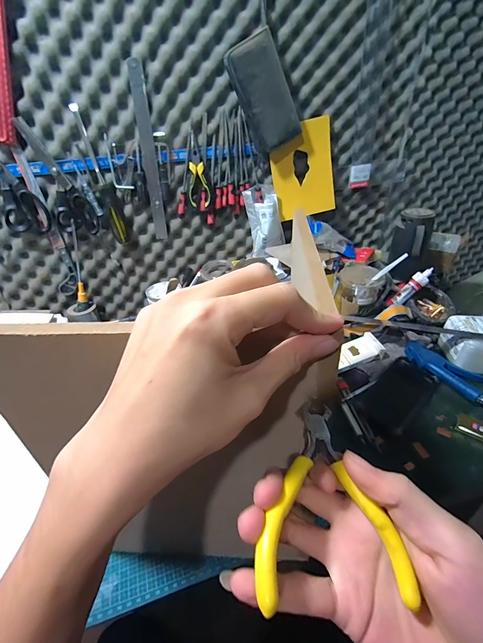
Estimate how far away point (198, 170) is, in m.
0.657
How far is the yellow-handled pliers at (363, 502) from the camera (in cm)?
16.7
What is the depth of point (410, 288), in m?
0.681
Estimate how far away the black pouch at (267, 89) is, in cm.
61.0
